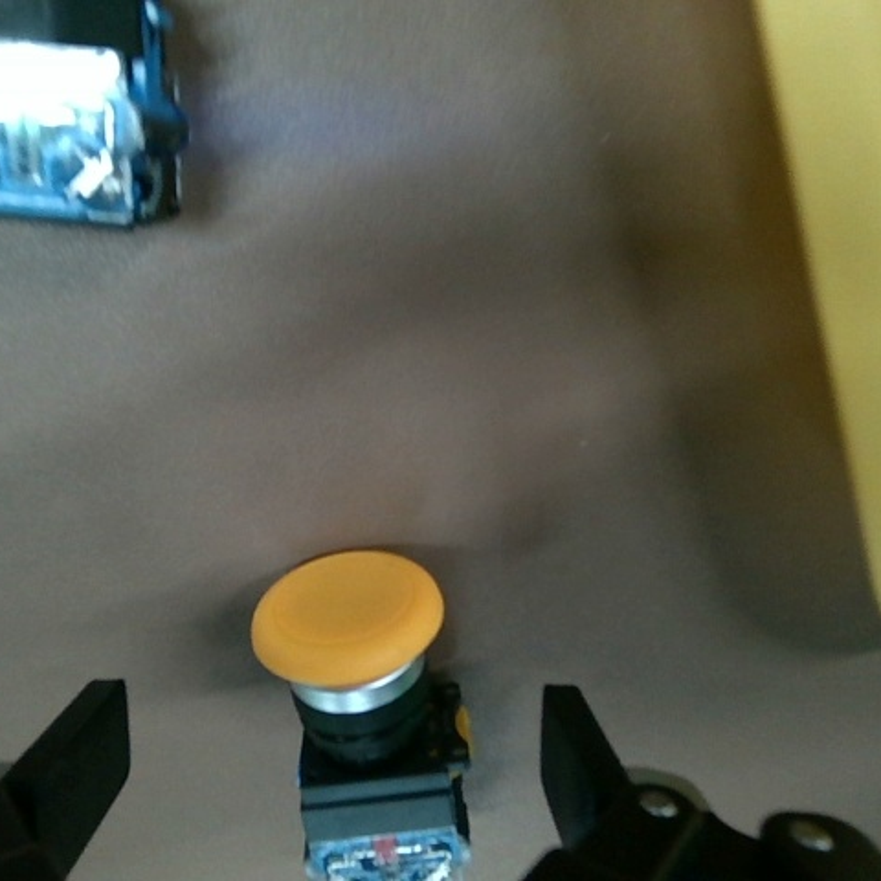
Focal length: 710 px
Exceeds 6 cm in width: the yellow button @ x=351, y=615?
No
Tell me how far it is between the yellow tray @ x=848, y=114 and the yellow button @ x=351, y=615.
11.5 cm
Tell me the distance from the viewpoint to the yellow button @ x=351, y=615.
13.7 cm
